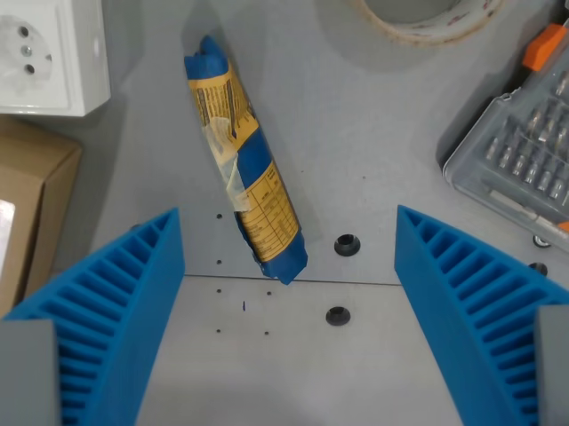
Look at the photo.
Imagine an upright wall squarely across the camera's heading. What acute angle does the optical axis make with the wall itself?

26 deg

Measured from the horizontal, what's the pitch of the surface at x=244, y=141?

63 deg

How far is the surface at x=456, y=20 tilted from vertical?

2 deg

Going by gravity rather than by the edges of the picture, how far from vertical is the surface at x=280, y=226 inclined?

40 deg

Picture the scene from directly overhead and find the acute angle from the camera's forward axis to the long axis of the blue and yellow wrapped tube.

20 deg

